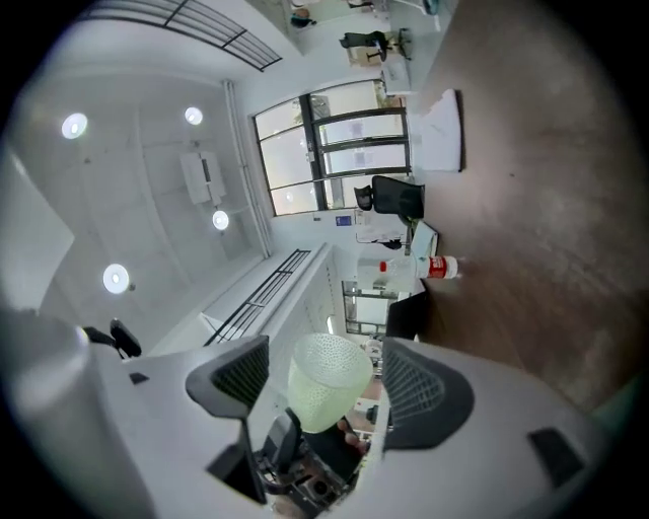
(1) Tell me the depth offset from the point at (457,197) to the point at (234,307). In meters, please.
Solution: 2.83 meters
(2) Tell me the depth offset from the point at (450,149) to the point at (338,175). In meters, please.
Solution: 3.53 meters
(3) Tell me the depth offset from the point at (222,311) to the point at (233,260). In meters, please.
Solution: 1.59 meters
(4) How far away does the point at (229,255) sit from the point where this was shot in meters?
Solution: 4.54 meters
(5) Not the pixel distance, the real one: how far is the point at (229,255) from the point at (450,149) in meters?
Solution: 5.52 meters
